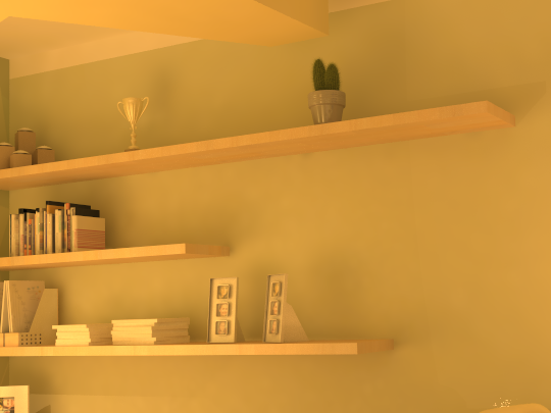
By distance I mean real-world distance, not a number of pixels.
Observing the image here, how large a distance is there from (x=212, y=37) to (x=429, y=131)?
916 millimetres

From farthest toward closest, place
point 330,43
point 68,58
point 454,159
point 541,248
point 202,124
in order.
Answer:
point 68,58, point 202,124, point 330,43, point 454,159, point 541,248

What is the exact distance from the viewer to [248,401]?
3760 mm

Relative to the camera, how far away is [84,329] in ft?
12.8

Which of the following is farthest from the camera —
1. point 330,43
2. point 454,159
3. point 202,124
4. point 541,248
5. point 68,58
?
point 68,58

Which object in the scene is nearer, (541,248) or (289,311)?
(541,248)

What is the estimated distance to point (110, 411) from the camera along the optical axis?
4157 millimetres

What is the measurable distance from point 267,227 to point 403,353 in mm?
795

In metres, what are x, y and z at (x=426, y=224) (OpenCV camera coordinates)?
(0.57, 0.07, 3.39)

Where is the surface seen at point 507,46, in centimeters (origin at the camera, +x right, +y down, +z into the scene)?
(85, -59, 328)

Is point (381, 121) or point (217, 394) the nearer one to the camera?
point (381, 121)

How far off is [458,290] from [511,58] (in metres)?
0.87

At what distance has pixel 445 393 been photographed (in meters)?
3.29

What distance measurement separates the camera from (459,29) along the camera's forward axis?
3.39 meters

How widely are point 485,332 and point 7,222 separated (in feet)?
8.27

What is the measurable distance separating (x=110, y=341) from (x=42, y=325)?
0.43 metres

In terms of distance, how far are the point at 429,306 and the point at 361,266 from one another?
1.06 ft

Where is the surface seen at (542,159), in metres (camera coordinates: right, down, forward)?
(0.95, -0.17, 3.17)

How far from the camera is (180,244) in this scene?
3.64 metres

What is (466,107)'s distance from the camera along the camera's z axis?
3.02 meters

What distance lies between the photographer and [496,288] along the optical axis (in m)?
3.22

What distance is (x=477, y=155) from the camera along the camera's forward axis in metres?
3.30
